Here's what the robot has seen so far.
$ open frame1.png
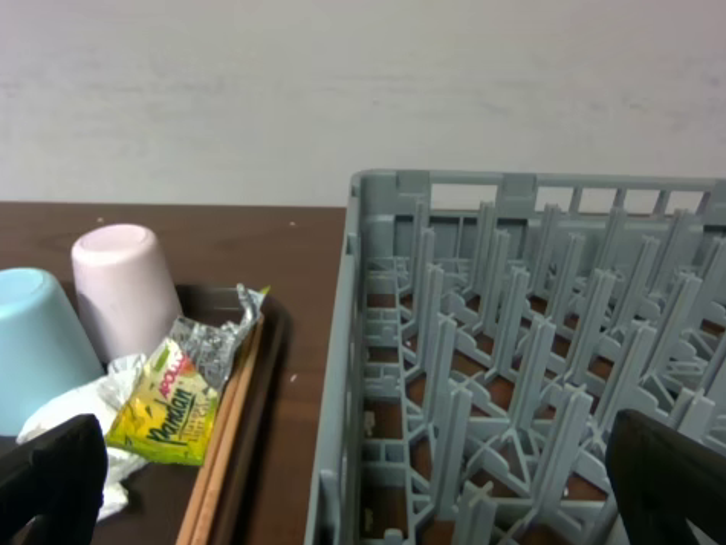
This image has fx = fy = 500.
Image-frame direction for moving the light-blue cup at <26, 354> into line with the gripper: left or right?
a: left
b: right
b
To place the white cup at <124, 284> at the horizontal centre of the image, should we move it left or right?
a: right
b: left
a
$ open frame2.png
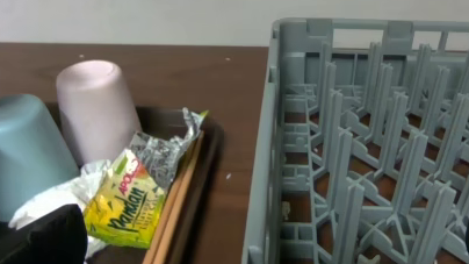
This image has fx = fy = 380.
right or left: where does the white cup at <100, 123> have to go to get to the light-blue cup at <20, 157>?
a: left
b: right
a
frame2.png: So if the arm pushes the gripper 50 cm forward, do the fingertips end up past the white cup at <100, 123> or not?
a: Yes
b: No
a
